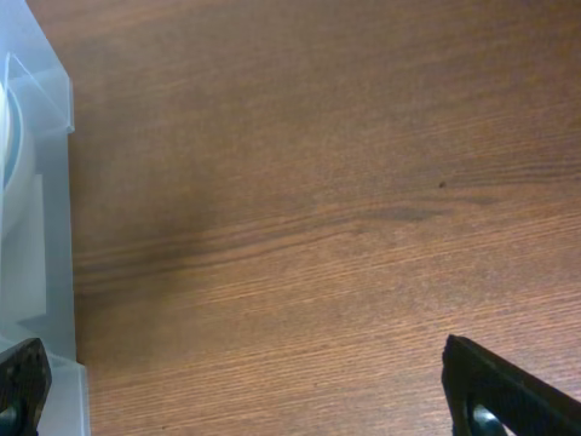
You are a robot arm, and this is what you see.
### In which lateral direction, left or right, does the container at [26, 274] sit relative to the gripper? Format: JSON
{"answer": "left"}

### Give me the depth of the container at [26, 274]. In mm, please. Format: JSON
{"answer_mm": 303}

